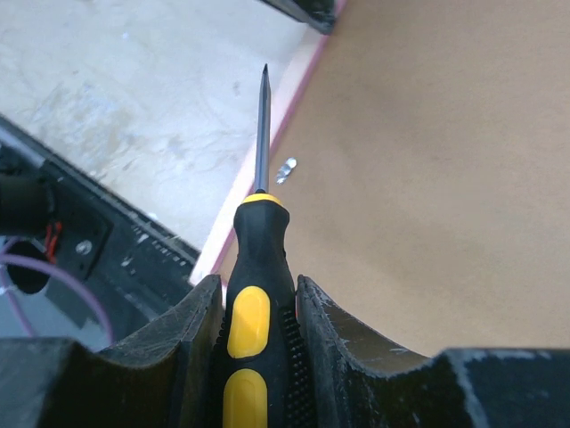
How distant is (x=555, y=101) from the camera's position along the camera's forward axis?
23.8cm

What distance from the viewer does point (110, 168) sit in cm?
37.9

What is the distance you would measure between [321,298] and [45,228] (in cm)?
38.2

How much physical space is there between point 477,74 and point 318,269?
0.168 m

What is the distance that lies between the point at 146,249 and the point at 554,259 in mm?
318

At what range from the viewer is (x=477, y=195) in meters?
0.251

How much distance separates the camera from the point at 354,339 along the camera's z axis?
85mm

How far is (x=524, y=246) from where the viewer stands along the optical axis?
0.241 meters

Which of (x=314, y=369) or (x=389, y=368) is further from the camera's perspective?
(x=314, y=369)

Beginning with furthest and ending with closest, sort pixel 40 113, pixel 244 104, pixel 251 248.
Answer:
1. pixel 40 113
2. pixel 244 104
3. pixel 251 248

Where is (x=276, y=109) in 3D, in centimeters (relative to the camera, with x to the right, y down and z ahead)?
(-0.7, -8.1, 30.3)

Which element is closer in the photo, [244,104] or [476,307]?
[476,307]

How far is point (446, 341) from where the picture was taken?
0.256 metres

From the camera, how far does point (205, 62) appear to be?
341 mm

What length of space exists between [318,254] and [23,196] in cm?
29.7

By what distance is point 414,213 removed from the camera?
0.265 m

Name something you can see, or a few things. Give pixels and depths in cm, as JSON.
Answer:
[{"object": "small metal clip", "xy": [286, 168], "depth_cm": 30.0}, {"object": "screwdriver", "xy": [260, 227], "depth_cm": 13.2}]

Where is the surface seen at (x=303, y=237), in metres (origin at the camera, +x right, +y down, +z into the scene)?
(0.013, 0.018, 0.295)
